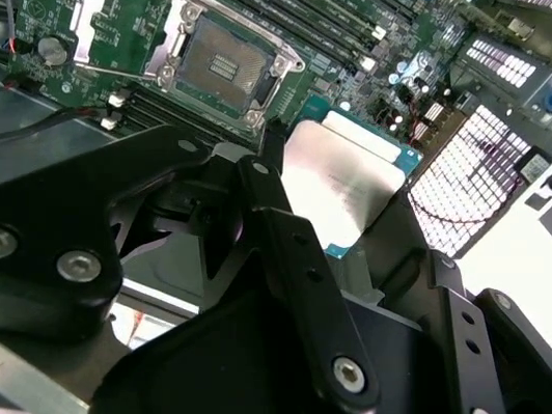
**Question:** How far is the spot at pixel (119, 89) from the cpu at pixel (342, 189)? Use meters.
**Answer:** 0.223

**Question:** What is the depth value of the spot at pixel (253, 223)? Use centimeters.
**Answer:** 9.3

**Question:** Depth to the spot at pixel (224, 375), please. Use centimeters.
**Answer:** 6.3

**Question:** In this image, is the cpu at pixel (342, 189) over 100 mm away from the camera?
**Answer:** Yes.

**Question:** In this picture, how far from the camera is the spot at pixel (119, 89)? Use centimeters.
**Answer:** 30.6

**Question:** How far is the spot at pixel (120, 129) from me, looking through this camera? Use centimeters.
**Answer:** 33.2

